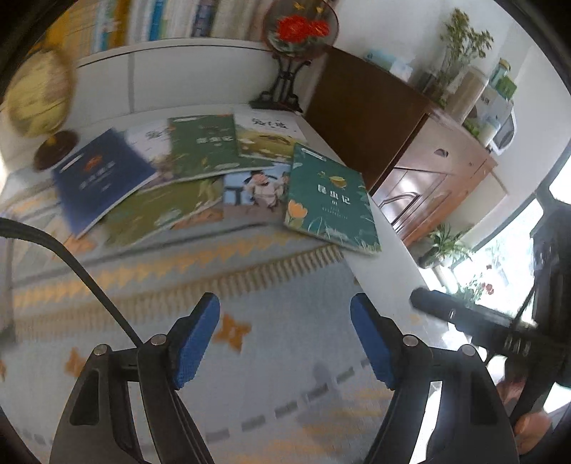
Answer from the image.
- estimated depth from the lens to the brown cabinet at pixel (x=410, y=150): 372 millimeters
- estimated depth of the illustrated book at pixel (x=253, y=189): 324 millimeters
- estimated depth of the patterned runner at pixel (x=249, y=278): 253 millimeters
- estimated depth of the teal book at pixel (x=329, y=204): 350 millimeters
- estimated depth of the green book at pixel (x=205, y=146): 345 millimeters
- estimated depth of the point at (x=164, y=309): 201 millimeters
